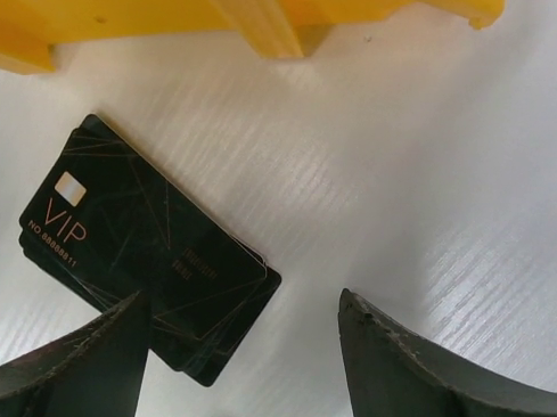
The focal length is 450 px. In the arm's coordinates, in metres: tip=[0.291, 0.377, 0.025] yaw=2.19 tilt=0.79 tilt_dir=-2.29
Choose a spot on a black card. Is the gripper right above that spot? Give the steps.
Black card: pixel (108, 227)
Where the gripper would land: (250, 297)
Error right in the image: about -0.053 m
Error up in the image: about 0.023 m
Image right, in the arm's axes = (cos(yaw), sin(yaw)) = (cos(2.19), sin(2.19)) = (-0.580, 0.814)
Image up, in the arm's axes = (-sin(yaw), cos(yaw)) = (-0.814, -0.580)
Move = error right * image right + error up * image up = -0.053 * (-0.580, 0.814) + 0.023 * (-0.814, -0.580) = (0.012, -0.056) m
New position = tip + move = (0.291, 0.377) + (0.012, -0.056) = (0.303, 0.321) m
Distance to move = sqrt(0.012^2 + (-0.056)^2) = 0.057 m
Lined up (within 0.02 m)? 0.057 >= 0.02, so no
